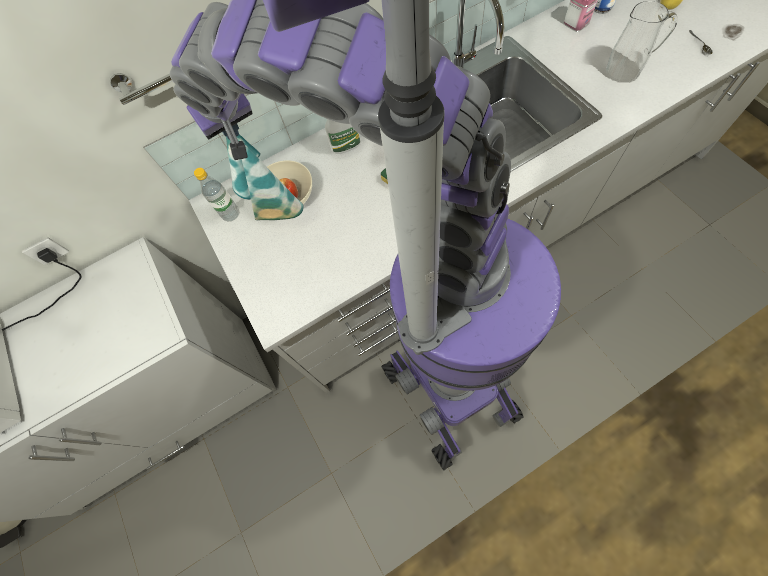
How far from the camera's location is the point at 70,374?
4.278 ft

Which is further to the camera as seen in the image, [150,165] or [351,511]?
[351,511]

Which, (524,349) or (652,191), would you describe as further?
(652,191)

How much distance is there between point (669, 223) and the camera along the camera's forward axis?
7.385 ft

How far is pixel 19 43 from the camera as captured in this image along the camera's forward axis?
90.8cm

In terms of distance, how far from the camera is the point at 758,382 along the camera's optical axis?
1.904m

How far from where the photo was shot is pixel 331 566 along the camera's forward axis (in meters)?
1.781

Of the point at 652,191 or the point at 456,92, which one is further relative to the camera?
the point at 652,191

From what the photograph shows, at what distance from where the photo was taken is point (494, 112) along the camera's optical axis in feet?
5.601

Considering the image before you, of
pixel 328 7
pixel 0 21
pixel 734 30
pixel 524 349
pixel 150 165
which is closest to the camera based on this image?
pixel 328 7

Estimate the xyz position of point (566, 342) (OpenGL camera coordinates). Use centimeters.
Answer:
(86.8, -25.9, -205.6)

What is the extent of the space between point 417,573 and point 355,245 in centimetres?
136.4

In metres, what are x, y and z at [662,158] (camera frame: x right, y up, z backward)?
(1.275, 0.593, -1.980)

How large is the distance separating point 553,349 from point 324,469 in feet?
3.919

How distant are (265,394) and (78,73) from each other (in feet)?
4.647

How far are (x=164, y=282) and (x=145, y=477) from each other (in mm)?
1126

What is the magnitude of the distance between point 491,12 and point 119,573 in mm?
2680

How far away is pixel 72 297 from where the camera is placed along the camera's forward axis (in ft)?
4.634

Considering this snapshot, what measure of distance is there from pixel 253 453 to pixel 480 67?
1879 millimetres

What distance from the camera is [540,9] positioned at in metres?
1.644

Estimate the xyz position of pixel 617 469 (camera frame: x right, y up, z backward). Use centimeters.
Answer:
(98.4, -76.5, -182.2)

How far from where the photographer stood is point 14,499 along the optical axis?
4.908 feet

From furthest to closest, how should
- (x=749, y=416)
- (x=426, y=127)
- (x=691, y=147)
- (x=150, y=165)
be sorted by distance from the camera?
(x=691, y=147) → (x=749, y=416) → (x=150, y=165) → (x=426, y=127)
